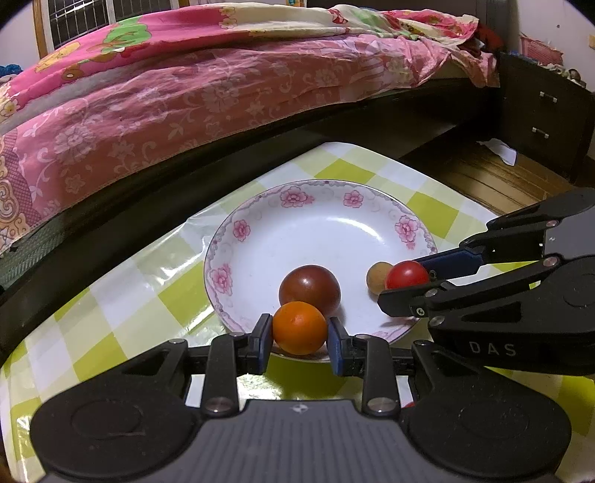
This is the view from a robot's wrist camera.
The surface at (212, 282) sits 195 millimetres from the camera.
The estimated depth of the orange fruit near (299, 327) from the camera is 136 millimetres.
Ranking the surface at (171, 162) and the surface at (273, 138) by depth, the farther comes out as the surface at (273, 138).
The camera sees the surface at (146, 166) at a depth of 235 millimetres.
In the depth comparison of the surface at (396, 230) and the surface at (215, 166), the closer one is the surface at (396, 230).
